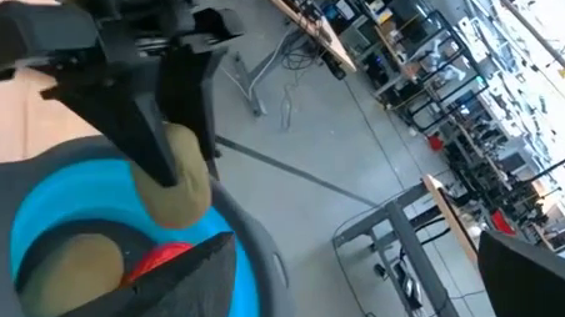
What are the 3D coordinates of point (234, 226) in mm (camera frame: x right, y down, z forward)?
(-41, 60, 359)

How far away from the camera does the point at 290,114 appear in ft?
11.79

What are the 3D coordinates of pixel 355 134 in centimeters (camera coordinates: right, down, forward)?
(88.4, -28.7, 482.4)

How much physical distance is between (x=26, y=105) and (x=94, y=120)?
0.37 m

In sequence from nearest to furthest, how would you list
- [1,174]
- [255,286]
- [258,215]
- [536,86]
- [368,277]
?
[1,174]
[255,286]
[258,215]
[368,277]
[536,86]

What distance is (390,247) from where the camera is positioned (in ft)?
9.93

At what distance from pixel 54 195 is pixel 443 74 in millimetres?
5170

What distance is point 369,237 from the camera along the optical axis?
3244 millimetres

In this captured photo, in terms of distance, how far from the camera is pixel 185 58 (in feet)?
0.93

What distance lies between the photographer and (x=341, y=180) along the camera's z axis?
361.6cm

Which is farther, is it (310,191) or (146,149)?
(310,191)

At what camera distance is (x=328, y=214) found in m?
3.03

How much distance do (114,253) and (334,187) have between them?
318.9 cm

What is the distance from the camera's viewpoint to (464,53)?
186.71 inches

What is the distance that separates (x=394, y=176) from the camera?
4906 millimetres

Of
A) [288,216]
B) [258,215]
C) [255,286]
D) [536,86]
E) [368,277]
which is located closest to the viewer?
[255,286]

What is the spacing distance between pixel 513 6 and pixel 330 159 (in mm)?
2830

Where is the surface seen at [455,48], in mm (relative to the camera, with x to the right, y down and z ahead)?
(2092, -1333, 4780)

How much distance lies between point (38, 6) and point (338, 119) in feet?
14.76

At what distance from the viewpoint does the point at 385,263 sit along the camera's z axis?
289.9 centimetres

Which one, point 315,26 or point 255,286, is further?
point 315,26

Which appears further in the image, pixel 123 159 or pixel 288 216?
pixel 288 216

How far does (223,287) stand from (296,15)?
2.60m
